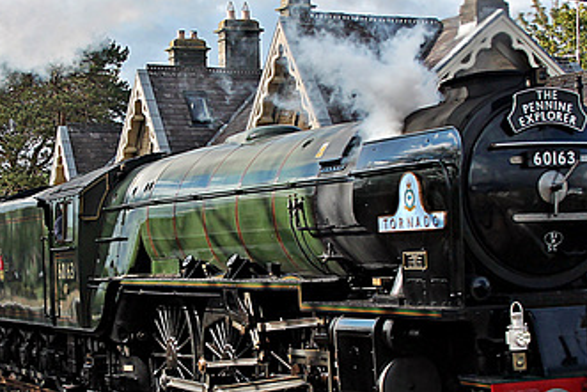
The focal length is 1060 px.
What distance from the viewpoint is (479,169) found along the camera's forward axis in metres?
7.21

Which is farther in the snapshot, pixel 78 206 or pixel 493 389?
pixel 78 206

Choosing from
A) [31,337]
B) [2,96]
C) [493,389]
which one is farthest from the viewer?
[2,96]

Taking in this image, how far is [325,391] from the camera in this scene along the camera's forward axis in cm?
837

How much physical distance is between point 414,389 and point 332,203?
1.81 metres

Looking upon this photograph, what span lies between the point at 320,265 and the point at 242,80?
2039cm

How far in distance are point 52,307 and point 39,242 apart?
39.0 inches

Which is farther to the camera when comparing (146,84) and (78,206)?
(146,84)

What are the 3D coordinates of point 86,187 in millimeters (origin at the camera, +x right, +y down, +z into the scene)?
(-2586, -112, 13138)

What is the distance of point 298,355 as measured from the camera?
27.5 ft

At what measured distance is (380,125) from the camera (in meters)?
8.18

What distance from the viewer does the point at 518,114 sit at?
7.39m

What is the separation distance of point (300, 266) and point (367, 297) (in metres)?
1.09

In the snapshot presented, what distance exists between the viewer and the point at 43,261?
1433 centimetres

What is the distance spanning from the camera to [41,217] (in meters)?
14.4

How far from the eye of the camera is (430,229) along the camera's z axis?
7.18 meters

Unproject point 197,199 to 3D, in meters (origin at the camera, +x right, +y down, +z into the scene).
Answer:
(-0.97, 0.04, 10.72)

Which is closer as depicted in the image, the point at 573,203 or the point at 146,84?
the point at 573,203

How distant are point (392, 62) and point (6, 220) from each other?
9.07 m

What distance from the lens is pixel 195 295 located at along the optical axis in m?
10.2

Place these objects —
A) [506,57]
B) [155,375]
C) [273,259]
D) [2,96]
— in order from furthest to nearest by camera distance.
[2,96] → [506,57] → [155,375] → [273,259]

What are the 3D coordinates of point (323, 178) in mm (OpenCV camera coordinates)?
(240, -141, 8588)

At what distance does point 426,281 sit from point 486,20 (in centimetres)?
1246
